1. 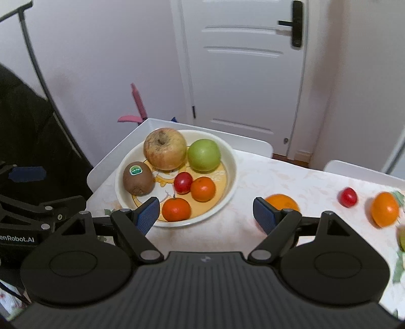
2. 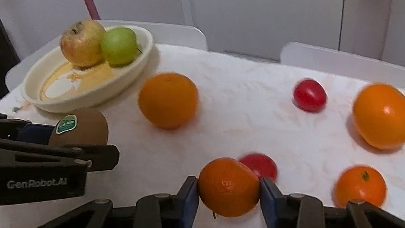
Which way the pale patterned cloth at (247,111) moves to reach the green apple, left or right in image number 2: left.
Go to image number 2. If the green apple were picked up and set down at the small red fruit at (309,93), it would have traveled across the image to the right.
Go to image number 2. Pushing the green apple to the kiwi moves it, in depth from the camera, closer
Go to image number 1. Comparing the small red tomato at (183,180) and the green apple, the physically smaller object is the small red tomato.
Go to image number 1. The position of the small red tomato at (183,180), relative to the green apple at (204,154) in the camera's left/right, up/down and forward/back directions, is 1.2 in to the left, 1.5 in down and 0.7 in back.
